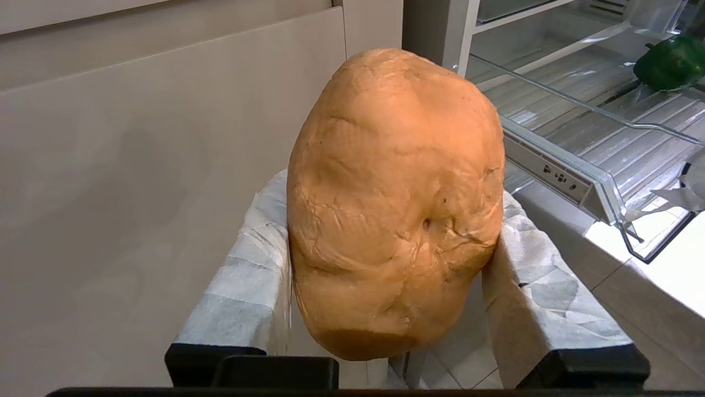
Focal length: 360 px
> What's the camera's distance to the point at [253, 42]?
0.290 metres
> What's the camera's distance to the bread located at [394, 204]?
0.103 metres
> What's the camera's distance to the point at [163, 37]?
0.259 metres
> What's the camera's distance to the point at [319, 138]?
0.108 metres
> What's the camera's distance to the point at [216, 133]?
0.311 metres
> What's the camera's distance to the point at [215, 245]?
0.371 metres
